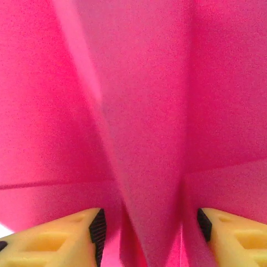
wrist cam says up or down from the gripper axis for the plane @ column 150, row 139?
Up
